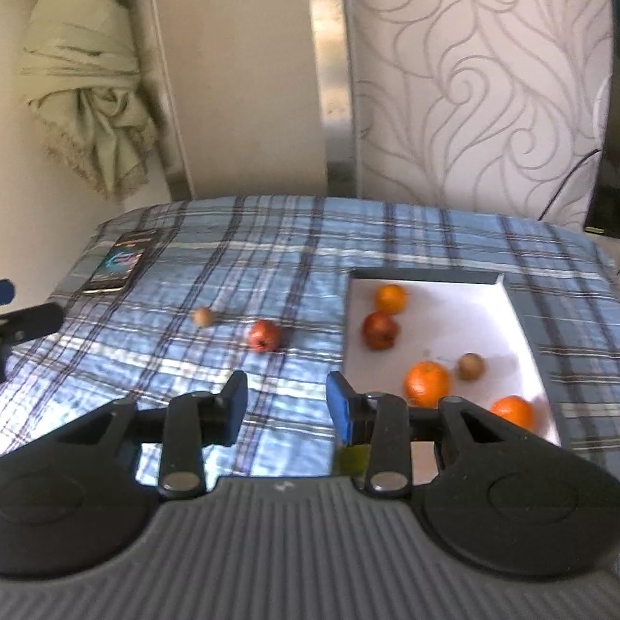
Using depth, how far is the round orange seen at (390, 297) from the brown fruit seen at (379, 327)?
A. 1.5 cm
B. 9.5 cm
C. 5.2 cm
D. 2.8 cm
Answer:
C
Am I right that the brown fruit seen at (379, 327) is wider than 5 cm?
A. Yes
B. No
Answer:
B
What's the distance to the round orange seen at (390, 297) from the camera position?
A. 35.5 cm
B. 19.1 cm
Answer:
A
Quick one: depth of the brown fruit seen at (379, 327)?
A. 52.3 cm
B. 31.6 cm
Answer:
B
